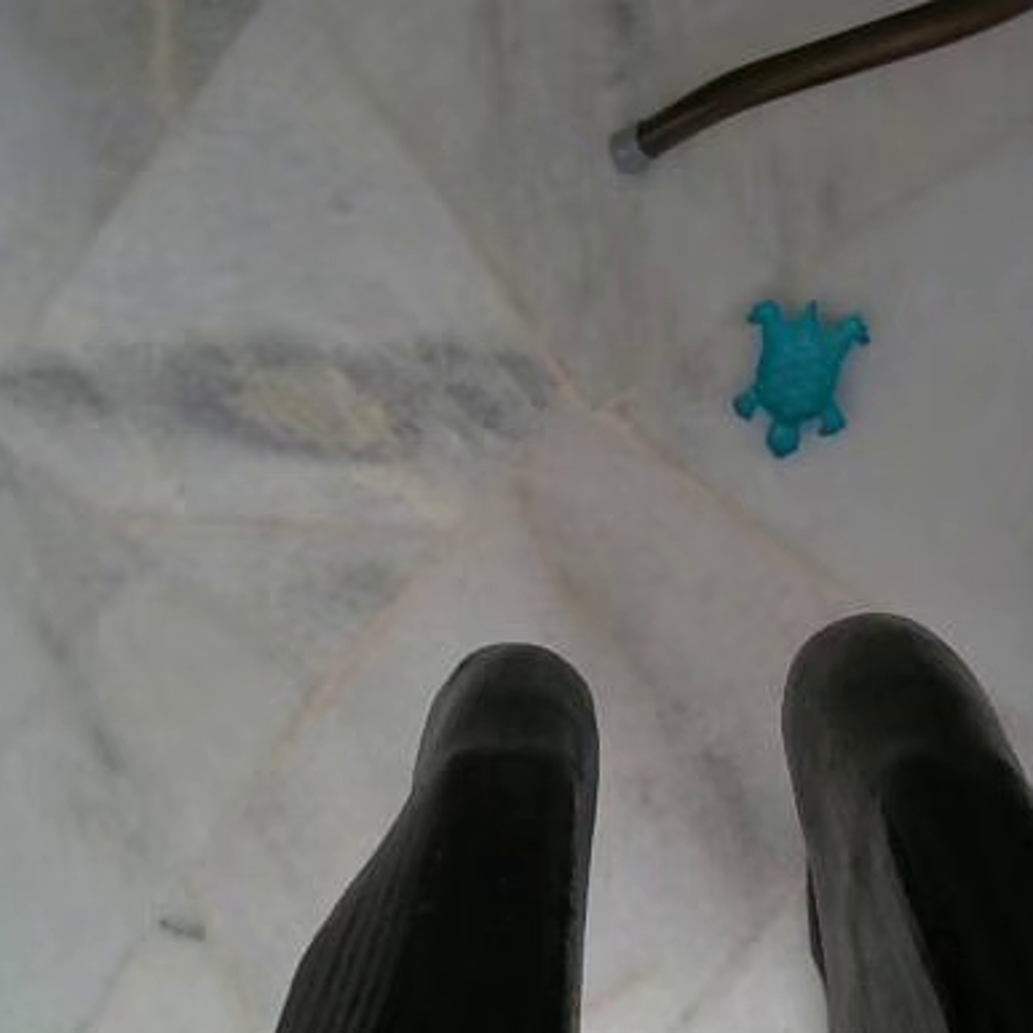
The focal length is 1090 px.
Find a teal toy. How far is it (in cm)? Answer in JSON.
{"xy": [806, 354], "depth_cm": 65.1}
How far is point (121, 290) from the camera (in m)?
0.740
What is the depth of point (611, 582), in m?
0.682
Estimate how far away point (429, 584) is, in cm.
69.9
